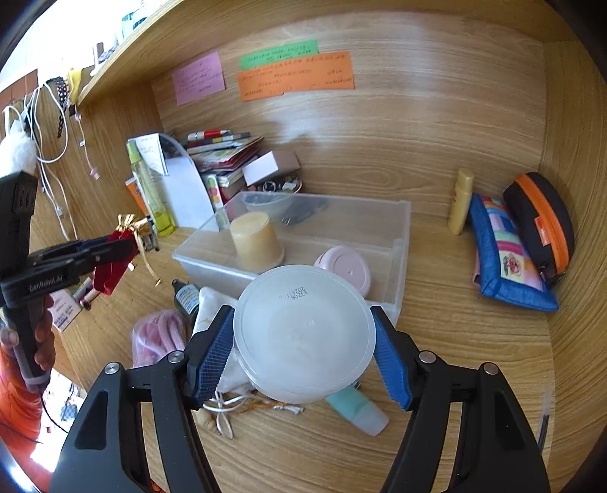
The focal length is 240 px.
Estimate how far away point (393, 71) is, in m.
0.240
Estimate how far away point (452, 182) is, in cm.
30.8
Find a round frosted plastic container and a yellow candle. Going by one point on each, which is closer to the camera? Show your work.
Round frosted plastic container: at (304, 327), depth ≈ 9.6 cm
Yellow candle: at (260, 252), depth ≈ 28.9 cm
Compare the depths: 9.6 < 28.9
Answer: round frosted plastic container
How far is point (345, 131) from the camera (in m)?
0.336
